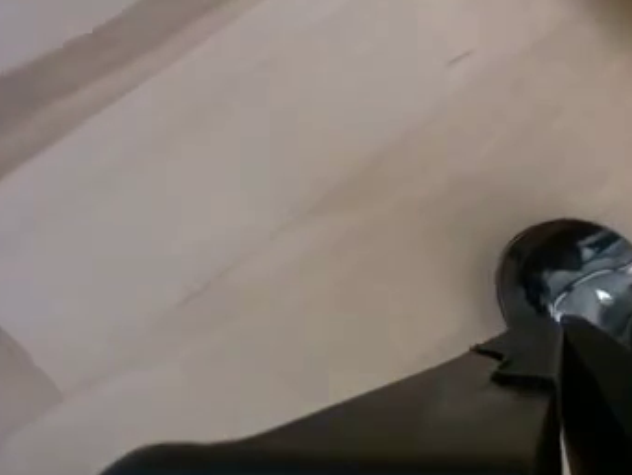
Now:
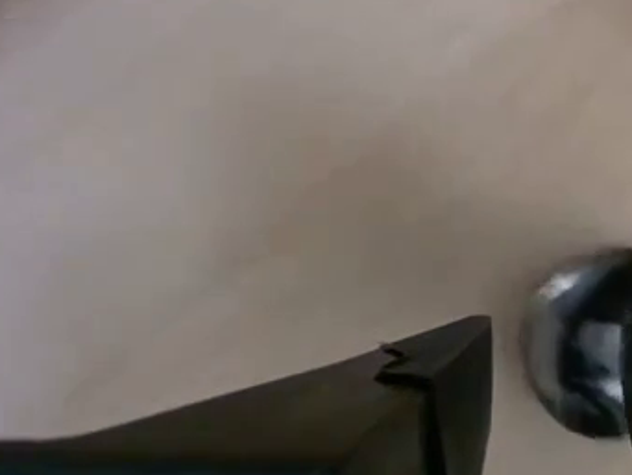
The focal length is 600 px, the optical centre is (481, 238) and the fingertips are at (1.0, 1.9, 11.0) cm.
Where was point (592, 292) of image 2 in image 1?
[547, 248]
